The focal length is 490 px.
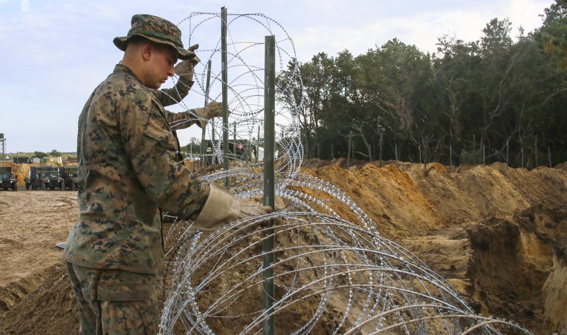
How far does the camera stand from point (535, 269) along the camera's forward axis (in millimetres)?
9667

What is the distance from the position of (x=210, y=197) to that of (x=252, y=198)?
184 inches

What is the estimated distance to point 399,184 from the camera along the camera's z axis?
15541 millimetres

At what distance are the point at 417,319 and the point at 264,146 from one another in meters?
1.62

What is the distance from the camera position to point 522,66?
2875 cm

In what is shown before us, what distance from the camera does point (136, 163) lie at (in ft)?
7.23

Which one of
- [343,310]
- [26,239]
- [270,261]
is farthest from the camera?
[26,239]

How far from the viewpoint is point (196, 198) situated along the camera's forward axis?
7.66 ft

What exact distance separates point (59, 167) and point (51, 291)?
2762 cm

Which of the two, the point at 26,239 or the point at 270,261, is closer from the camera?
the point at 270,261

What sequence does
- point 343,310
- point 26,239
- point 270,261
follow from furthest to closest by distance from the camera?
point 26,239 > point 343,310 > point 270,261

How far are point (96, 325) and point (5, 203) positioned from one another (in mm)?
20000

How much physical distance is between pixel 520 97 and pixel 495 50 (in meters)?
3.52

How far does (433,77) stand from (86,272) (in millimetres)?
32117

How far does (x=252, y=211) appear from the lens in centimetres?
254

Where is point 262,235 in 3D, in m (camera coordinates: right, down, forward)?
(-0.18, 0.58, 4.21)

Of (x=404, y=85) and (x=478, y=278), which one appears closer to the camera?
(x=478, y=278)

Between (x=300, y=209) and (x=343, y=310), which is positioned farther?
(x=343, y=310)

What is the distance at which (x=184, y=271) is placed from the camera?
2945 mm

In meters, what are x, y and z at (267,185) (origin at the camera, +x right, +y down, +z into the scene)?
(-0.10, 0.11, 3.01)

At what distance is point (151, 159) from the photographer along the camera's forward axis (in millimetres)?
2202

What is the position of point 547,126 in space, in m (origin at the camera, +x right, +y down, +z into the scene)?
(15.40, -2.37, 28.66)

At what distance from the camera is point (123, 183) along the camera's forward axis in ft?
7.55
